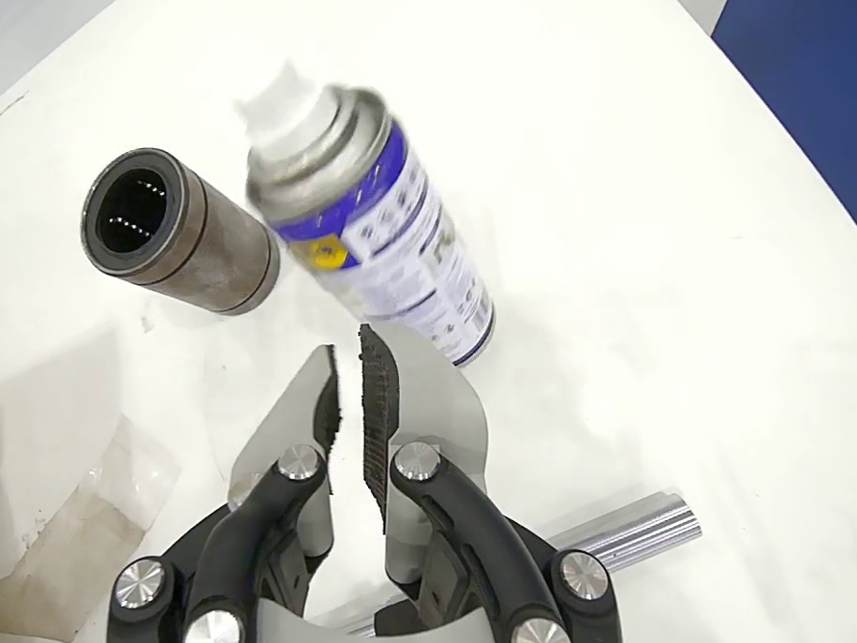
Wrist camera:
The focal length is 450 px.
Can you estimate how wide the dark metal cylinder actually is (cm)? Format: JSON
=> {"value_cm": 4.8}
What depth would a depth sensor at the camera report for the dark metal cylinder (cm)? Format: JSON
=> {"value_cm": 16.1}
Let me check the distance from the shiny metal rod at (626, 529) to the dark metal cylinder at (180, 231). (Unit: cm) Format: JSON
=> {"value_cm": 19.3}
